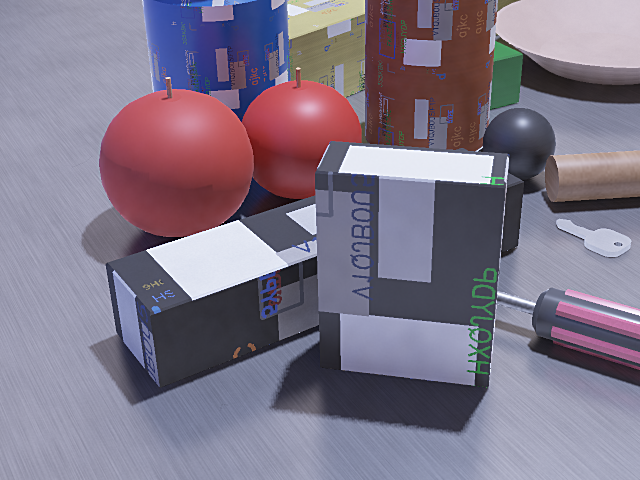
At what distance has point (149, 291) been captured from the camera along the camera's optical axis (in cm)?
39.0

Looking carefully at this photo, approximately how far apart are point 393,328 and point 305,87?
0.17 m

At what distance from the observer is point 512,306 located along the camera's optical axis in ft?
1.38

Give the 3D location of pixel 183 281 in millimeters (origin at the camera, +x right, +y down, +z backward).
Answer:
(-55, 17, -396)

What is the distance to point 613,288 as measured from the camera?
45.1 cm

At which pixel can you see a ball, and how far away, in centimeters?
[521,141], 52.0 centimeters

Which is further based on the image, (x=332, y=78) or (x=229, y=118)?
(x=332, y=78)

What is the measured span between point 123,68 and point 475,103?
28.4cm

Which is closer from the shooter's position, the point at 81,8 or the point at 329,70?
the point at 329,70

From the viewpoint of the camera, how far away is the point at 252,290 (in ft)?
1.31

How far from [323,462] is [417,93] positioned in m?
0.25

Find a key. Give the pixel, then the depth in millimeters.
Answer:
(598, 239), 483 millimeters

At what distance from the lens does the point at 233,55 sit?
53.6cm

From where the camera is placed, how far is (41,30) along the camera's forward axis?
0.79 meters

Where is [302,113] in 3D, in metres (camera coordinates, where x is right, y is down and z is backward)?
(-0.009, -0.064, -0.495)

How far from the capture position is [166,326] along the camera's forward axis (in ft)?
1.26

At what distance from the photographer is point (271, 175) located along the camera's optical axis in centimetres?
50.4

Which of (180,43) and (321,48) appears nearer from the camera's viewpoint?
(180,43)
